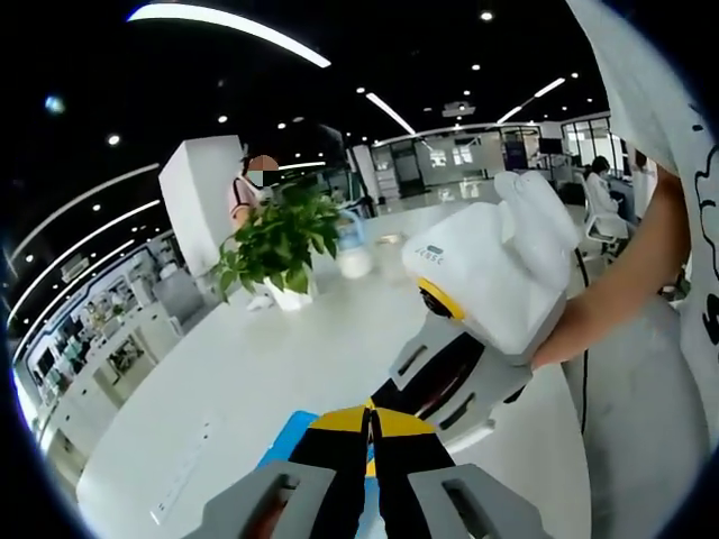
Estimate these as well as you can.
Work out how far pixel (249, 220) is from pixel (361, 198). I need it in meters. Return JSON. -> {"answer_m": 1.45}
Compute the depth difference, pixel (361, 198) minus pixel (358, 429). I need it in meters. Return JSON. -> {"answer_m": 1.80}
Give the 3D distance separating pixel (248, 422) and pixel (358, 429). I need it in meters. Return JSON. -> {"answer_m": 0.38}
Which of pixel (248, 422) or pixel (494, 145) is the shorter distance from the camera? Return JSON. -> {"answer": "pixel (248, 422)"}
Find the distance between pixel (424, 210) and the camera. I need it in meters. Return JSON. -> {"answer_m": 1.44}
